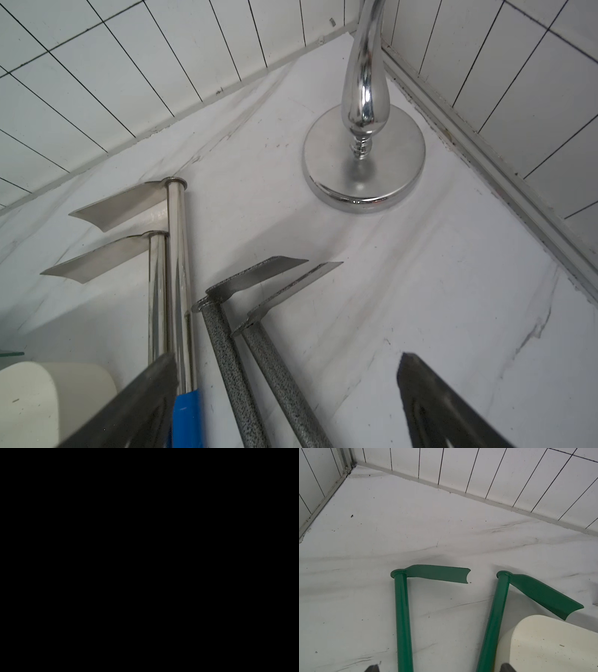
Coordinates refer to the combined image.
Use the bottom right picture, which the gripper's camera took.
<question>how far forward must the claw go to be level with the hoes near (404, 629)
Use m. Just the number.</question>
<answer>0.150</answer>
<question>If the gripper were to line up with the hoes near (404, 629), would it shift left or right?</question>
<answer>left</answer>
